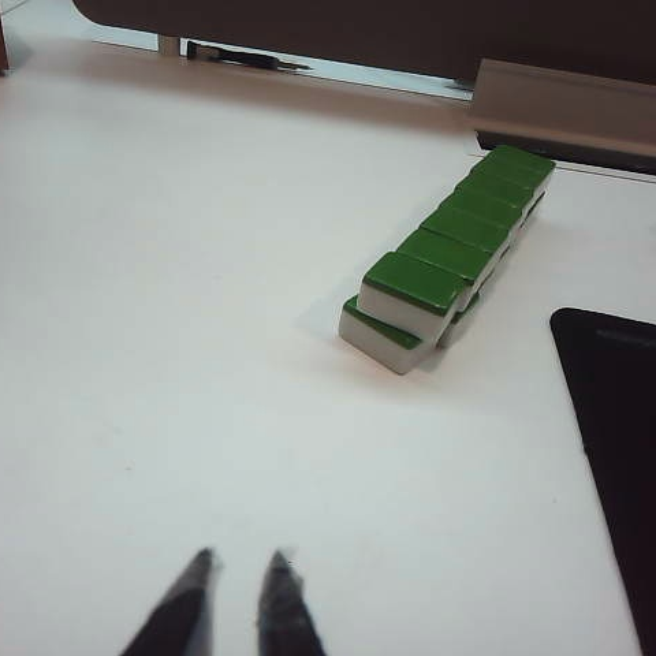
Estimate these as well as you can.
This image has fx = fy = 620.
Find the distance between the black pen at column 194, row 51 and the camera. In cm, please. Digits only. 66.7
